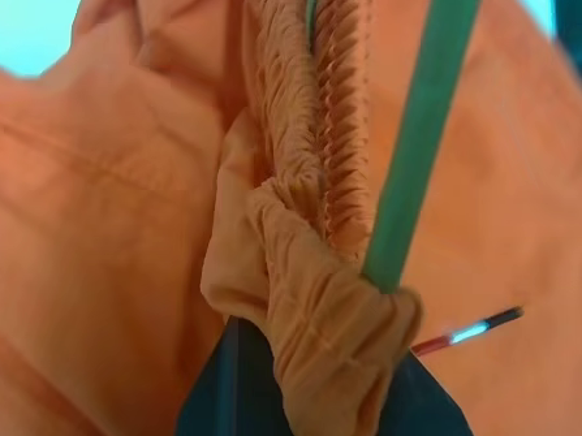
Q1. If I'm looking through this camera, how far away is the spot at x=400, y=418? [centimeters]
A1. Looks like 5.9 centimeters.

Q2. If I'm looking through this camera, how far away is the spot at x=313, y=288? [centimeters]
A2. Looks like 6.1 centimeters.

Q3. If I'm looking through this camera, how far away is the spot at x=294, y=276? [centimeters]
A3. Looks like 6.4 centimeters.

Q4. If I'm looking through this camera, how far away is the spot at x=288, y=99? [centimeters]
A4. Looks like 9.8 centimeters.

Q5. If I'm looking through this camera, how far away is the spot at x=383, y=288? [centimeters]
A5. Looks like 6.1 centimeters.

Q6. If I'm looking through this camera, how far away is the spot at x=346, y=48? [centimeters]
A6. Looks like 9.6 centimeters.

